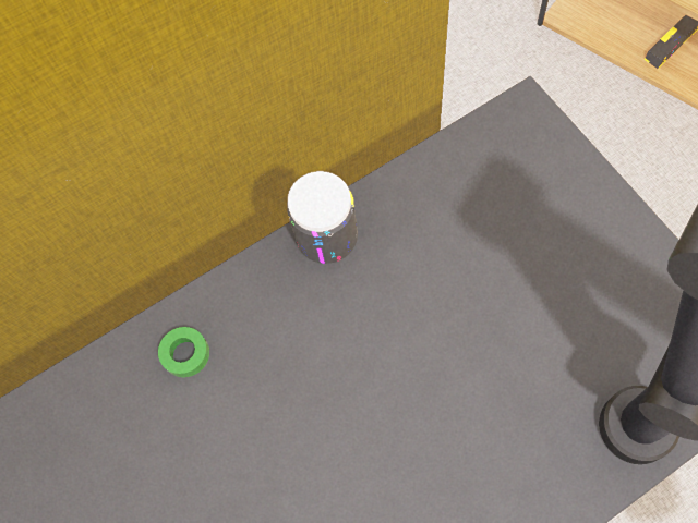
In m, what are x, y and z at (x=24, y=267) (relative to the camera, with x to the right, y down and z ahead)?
(-0.474, 0.009, 1.209)

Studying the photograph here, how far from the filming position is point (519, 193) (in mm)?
1085

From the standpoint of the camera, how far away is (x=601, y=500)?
929mm

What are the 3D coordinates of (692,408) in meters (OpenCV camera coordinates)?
(0.318, 0.136, 0.741)

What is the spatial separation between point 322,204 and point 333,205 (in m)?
0.013

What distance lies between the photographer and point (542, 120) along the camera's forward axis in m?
1.126

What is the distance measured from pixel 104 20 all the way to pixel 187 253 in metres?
0.590

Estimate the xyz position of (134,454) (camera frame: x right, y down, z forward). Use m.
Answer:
(-0.257, 0.232, 0.987)

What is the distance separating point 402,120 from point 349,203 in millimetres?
581

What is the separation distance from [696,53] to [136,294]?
1.626 m

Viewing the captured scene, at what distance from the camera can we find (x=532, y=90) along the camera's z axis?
3.757 feet

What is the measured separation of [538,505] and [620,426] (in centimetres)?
13.1

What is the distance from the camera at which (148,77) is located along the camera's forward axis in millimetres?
1034

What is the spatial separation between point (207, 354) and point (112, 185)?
314mm

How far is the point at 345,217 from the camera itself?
97.5 centimetres

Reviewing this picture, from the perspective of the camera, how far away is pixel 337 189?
0.979m

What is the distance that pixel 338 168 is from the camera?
4.982ft

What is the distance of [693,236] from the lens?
1.679 ft
